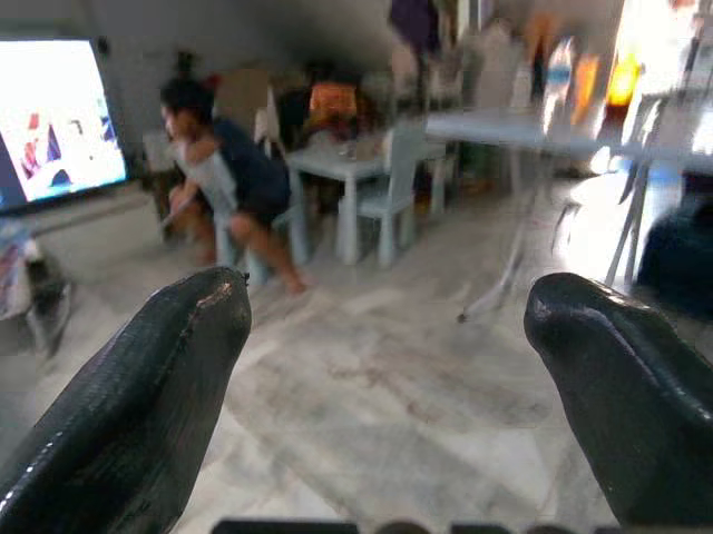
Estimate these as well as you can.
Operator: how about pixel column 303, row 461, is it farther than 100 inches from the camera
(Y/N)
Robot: N
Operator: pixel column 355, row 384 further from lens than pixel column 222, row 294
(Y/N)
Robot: Y
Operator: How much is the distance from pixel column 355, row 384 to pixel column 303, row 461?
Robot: ~12 inches
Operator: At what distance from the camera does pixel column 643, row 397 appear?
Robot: That's 3 inches.
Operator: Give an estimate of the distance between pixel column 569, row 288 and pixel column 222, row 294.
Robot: Approximately 3 inches.
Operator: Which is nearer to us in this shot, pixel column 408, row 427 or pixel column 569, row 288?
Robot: Pixel column 569, row 288 is nearer the lens.
